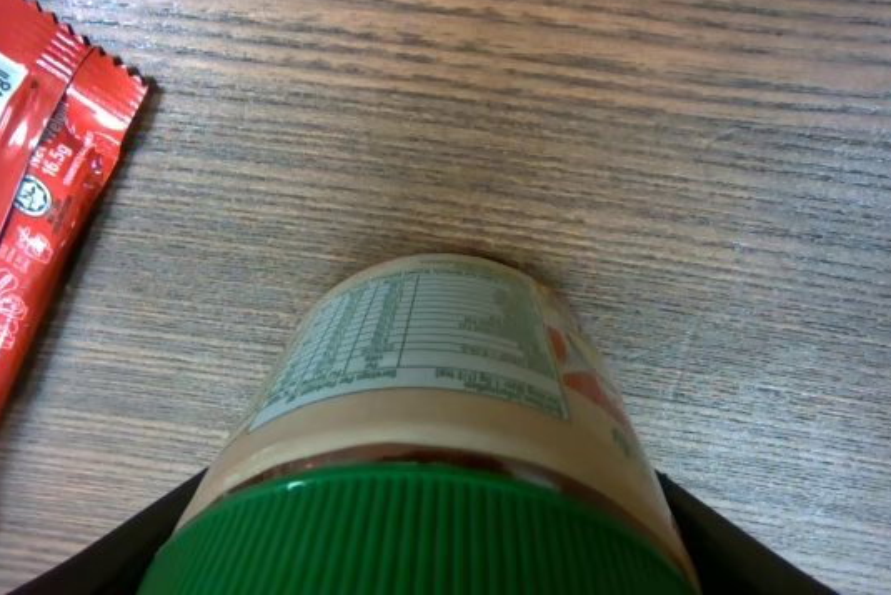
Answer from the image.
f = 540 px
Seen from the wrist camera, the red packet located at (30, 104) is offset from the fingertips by 2.8 inches to the left.
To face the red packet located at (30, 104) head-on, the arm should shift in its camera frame up.
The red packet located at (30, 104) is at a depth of 3.8 inches.
